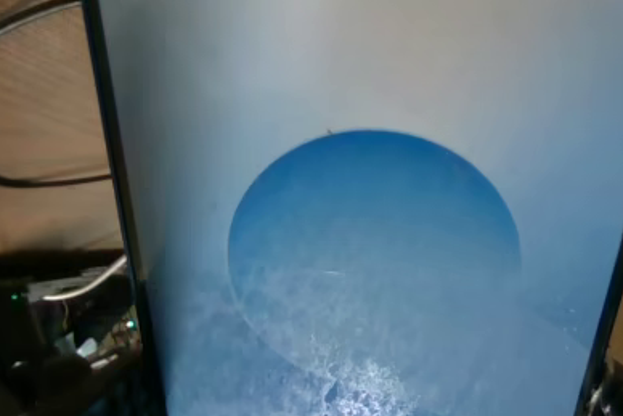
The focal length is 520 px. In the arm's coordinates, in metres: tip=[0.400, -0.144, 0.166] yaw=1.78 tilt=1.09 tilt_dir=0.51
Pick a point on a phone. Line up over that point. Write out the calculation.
Phone: pixel (390, 73)
Where the gripper would land: (369, 381)
Offset right in the image ≈ 0.025 m
Offset up in the image ≈ 0.032 m
Image right, in the arm's axes = (cos(yaw), sin(yaw)) = (cos(1.78), sin(1.78)) = (-0.208, 0.978)
Image up, in the arm's axes = (-sin(yaw), cos(yaw)) = (-0.978, -0.208)
Move = offset right × image right + offset up × image up = 0.025 × (-0.208, 0.978) + 0.032 × (-0.978, -0.208) = (-0.036, 0.018) m
New position = tip + move = (0.400, -0.144) + (-0.036, 0.018) = (0.364, -0.126) m
Length of the move = √((-0.036)² + 0.018²) = 0.040 m
Lined up before moving (within 0.02 m)? 0.040 ≥ 0.02, so no
